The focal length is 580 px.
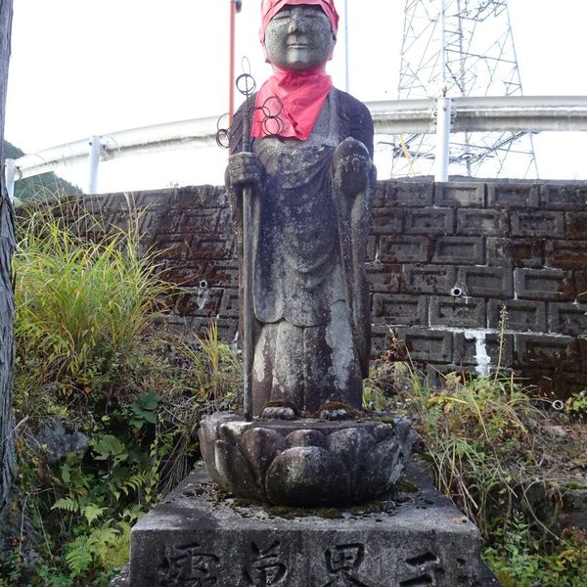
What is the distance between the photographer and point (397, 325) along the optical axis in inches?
216

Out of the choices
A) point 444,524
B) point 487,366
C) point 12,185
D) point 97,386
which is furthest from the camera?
point 12,185

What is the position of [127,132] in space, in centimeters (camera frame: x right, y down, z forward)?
(-217, -211, 757)

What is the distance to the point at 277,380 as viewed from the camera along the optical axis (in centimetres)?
282

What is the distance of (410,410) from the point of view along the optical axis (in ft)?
14.5

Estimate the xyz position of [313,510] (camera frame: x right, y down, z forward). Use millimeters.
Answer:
(76, 826, 2203)

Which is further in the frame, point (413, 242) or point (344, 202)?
point (413, 242)

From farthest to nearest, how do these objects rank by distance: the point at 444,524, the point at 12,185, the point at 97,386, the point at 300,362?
the point at 12,185 > the point at 97,386 > the point at 300,362 > the point at 444,524

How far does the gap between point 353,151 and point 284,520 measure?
5.71ft

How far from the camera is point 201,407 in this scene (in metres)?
4.33

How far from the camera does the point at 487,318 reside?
17.6 ft

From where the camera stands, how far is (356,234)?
2904 mm

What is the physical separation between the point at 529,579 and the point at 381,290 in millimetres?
2978

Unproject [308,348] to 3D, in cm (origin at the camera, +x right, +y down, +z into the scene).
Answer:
(7, 27, 283)

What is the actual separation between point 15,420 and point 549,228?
15.9 feet

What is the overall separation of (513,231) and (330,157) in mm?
3274

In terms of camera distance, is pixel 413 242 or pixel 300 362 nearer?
pixel 300 362

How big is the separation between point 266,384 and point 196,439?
5.33 feet

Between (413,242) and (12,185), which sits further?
(12,185)

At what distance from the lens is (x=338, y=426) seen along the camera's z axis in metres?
2.31

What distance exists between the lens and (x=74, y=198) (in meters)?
7.08

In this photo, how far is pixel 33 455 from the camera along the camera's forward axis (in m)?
3.61

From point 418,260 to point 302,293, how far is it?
3.03 metres
